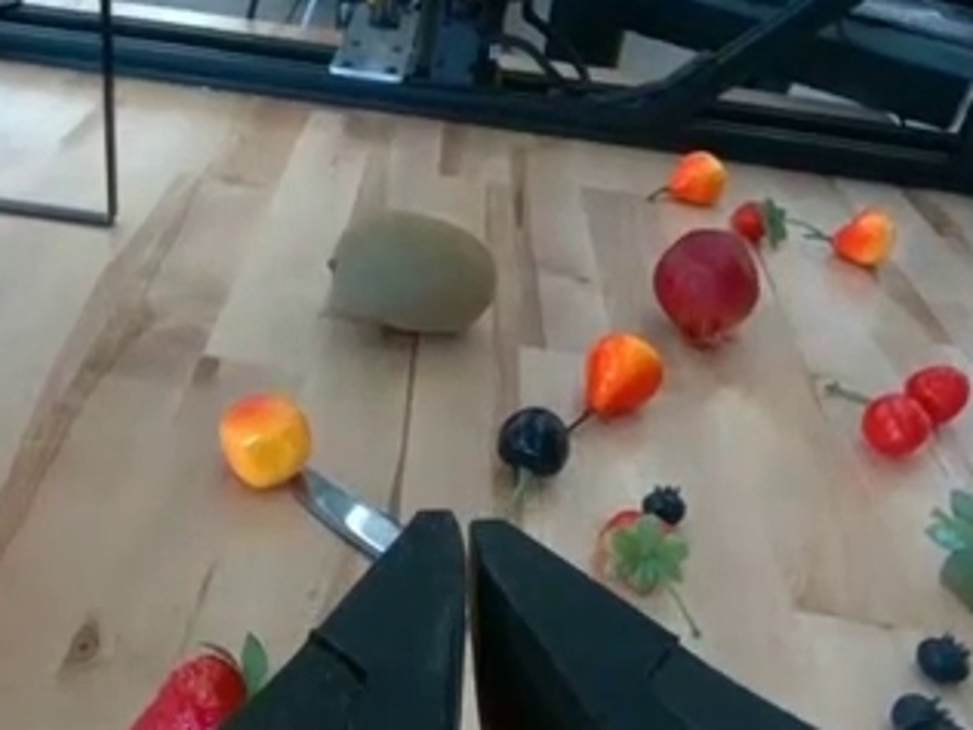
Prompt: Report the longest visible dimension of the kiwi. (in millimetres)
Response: about 70 mm

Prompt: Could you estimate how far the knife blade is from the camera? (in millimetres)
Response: about 331 mm

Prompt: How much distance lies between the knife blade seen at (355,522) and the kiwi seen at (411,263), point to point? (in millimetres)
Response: about 132 mm

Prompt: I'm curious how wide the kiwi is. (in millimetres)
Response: about 49 mm

